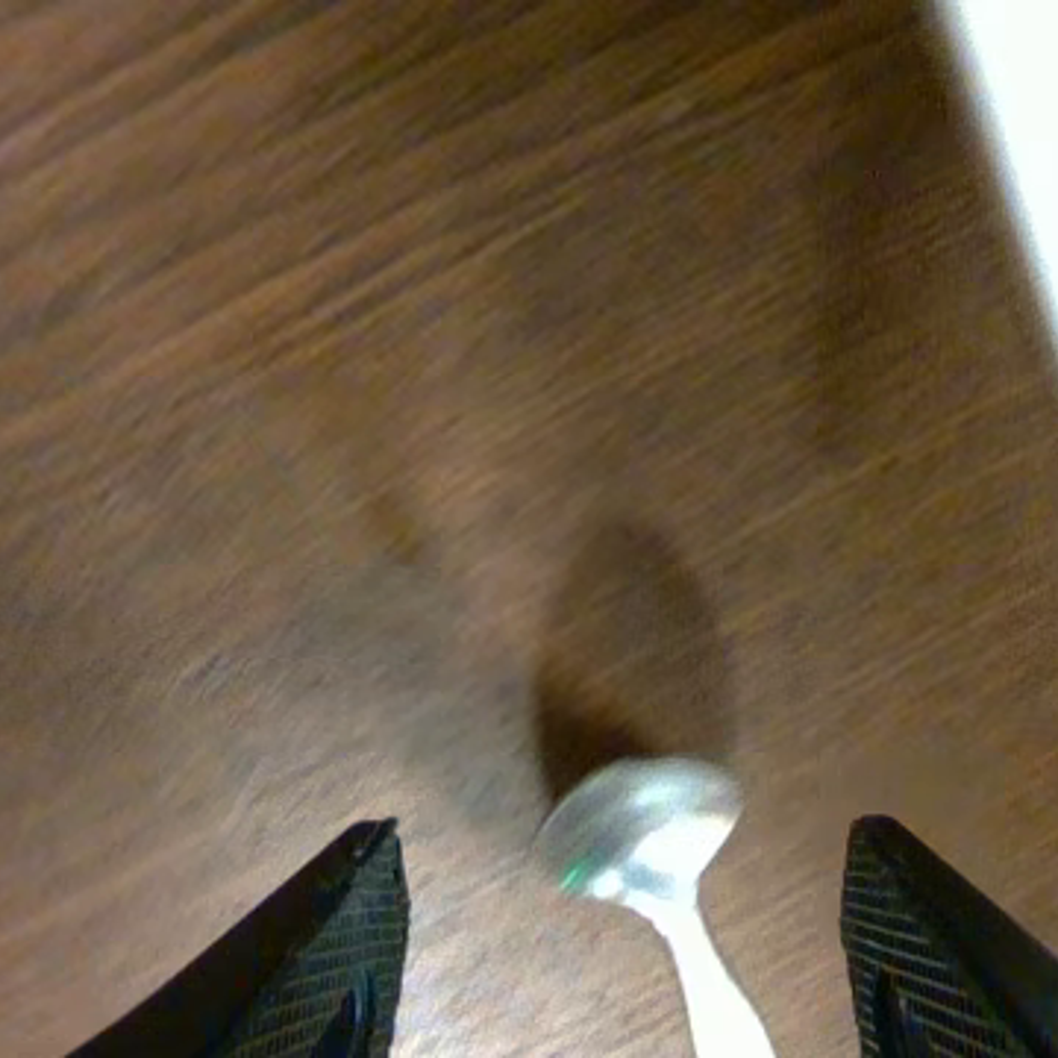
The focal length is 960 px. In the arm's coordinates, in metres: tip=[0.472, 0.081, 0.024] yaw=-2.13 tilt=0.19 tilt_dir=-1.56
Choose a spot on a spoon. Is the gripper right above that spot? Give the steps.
Spoon: at (633, 836)
Where the gripper would land: (586, 703)
Gap right in the image: about 0.006 m
Gap up in the image: about -0.021 m
Image right, in the arm's axes = (cos(yaw), sin(yaw)) = (cos(-2.13), sin(-2.13)) = (-0.531, -0.848)
Image up, in the arm's axes = (-sin(yaw), cos(yaw)) = (0.848, -0.531)
Move = gap right * image right + gap up * image up = 0.006 * (-0.531, -0.848) + (-0.021) * (0.848, -0.531) = (-0.021, 0.006) m
Target = tip + move = (0.472, 0.081) + (-0.021, 0.006) = (0.451, 0.087) m
Distance to move = sqrt((-0.021)^2 + 0.006^2) = 0.022 m
Lined up (within 0.02 m)? 0.022 >= 0.02, so no
